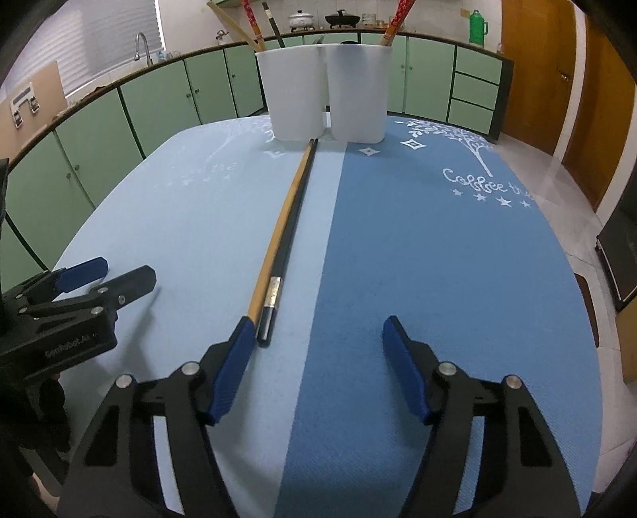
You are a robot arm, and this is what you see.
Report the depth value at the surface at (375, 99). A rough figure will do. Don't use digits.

Two hundred eighteen millimetres

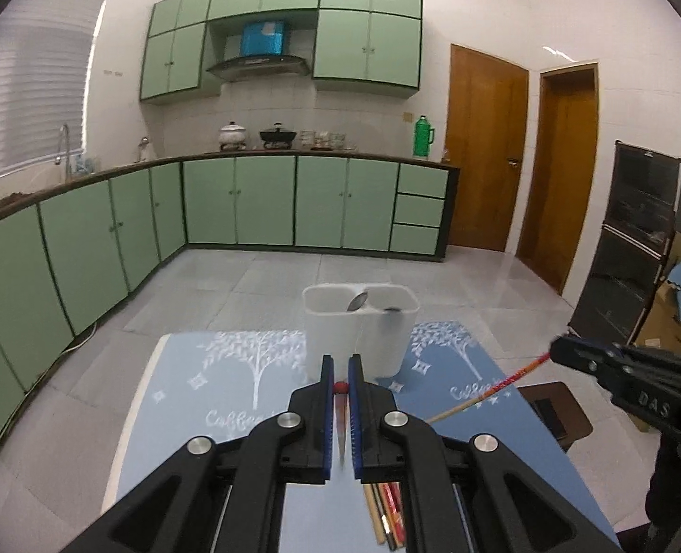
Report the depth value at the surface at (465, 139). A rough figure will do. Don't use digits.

Two thousand three hundred four millimetres

